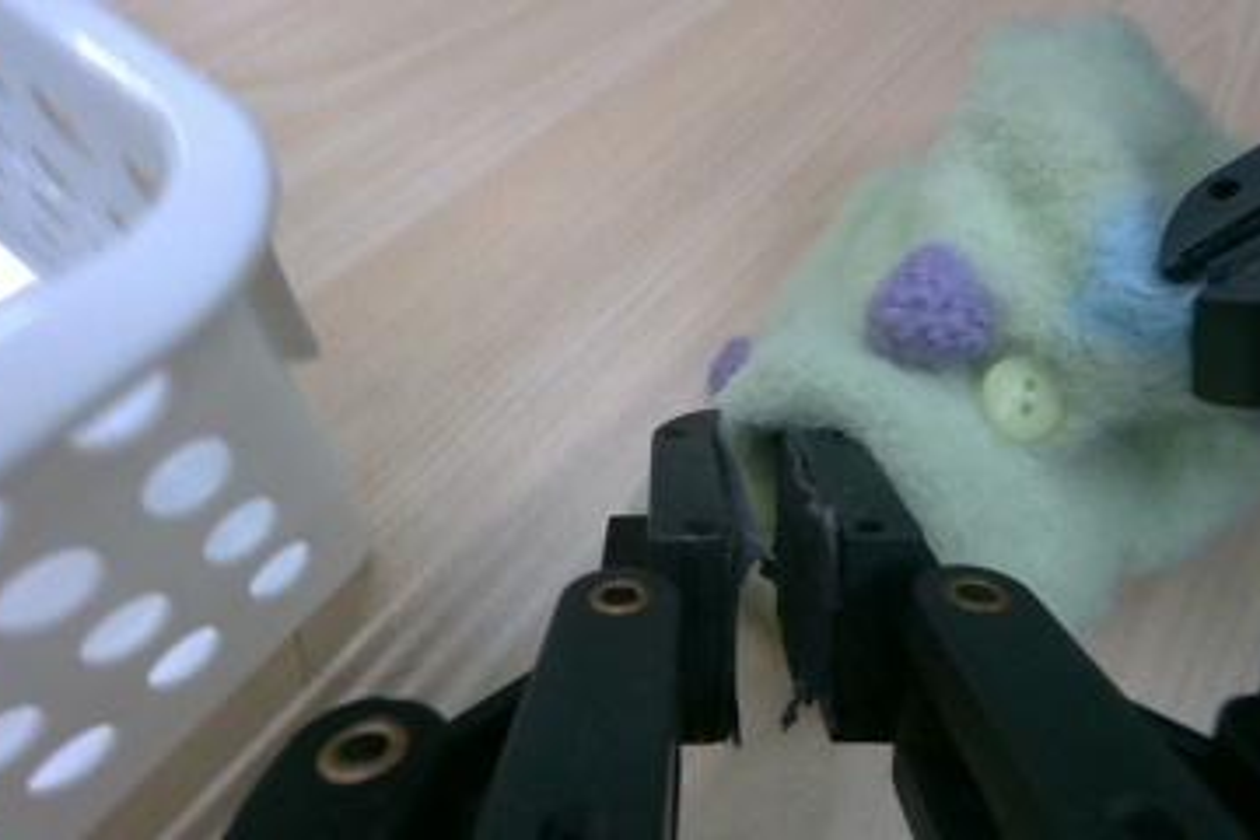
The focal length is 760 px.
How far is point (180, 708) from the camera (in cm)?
10.3
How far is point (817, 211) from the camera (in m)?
0.185
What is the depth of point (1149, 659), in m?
0.136
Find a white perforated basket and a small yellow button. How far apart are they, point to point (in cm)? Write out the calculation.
White perforated basket: at (155, 537), depth ≈ 7.8 cm
Small yellow button: at (1020, 400), depth ≈ 9.1 cm
Gap across the image ≈ 9.6 cm
Depth gap = 9.1 − 7.8 = 1.3 cm
Straight-line distance = √(gap across the image² + depth gap²) = √(9.6² + 1.3²) = 9.7 cm
